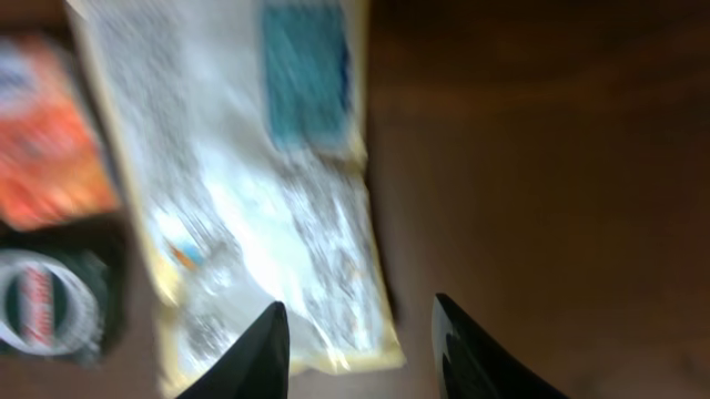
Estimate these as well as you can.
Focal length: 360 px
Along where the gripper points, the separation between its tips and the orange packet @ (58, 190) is 3.0 in.
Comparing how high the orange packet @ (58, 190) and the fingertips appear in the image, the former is higher.
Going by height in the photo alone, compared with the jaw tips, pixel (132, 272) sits higher.
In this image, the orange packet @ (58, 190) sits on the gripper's left.
